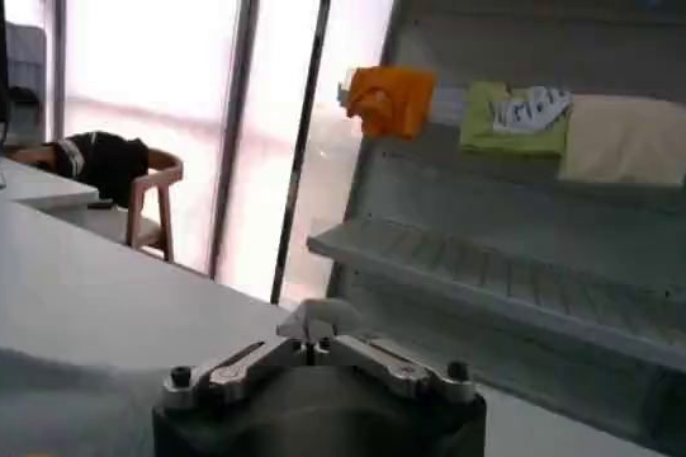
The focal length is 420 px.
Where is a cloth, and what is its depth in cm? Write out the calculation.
Pixel: (633, 133)
Edges: (626, 182), (630, 97)
Size in the image = √((630 − 626)² + (182 − 97)²) = 85 px
Actual size ≈ 15.3 cm
Depth = focal length × actual size / size in the image = 420 × 15.3 / 85 = 75.6 cm
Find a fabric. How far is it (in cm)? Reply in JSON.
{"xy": [481, 139], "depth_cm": 84.9}
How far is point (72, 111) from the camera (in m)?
2.330
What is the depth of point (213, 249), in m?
2.006
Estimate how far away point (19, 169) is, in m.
0.989
